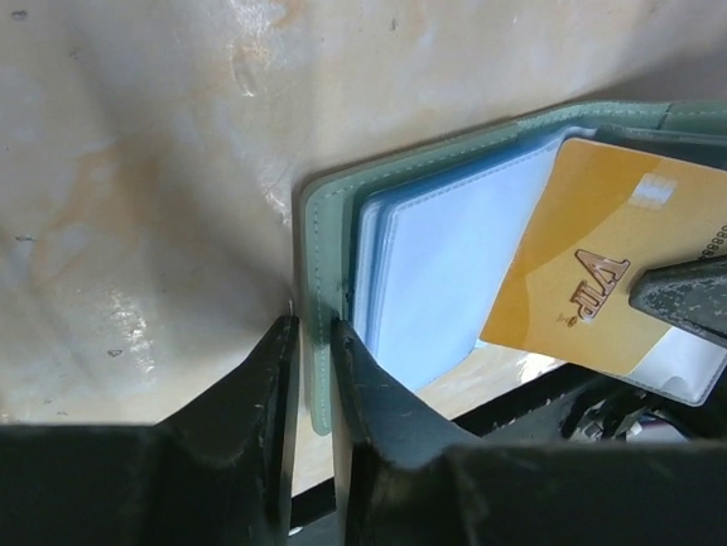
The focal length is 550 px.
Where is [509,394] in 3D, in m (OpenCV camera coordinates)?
(0.079, 0.066, 0.308)

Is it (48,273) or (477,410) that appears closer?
(48,273)

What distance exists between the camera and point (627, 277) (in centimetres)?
17.2

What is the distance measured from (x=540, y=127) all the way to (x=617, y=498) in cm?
12.4

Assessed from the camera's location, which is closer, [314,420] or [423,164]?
[423,164]

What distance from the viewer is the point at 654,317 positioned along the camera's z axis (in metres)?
0.182

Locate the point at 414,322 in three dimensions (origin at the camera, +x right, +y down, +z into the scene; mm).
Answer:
(14, 15, 163)

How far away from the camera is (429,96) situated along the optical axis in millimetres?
119

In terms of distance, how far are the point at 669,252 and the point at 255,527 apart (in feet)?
0.479

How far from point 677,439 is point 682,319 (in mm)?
243

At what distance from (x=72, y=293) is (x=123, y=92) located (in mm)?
44

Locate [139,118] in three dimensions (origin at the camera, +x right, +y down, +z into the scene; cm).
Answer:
(-3.8, -2.6, 8.9)

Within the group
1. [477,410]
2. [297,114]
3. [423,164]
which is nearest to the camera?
[297,114]

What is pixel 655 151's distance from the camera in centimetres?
15.2

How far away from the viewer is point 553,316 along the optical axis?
0.187 m

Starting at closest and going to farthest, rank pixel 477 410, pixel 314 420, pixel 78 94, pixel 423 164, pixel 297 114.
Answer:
pixel 78 94 < pixel 297 114 < pixel 423 164 < pixel 314 420 < pixel 477 410

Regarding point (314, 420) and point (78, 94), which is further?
point (314, 420)

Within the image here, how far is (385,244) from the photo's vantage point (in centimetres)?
13.0

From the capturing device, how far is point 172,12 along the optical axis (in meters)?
0.080

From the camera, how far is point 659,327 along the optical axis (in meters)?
0.185

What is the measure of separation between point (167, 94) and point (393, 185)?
0.188 ft

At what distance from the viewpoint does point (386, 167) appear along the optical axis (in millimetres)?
124
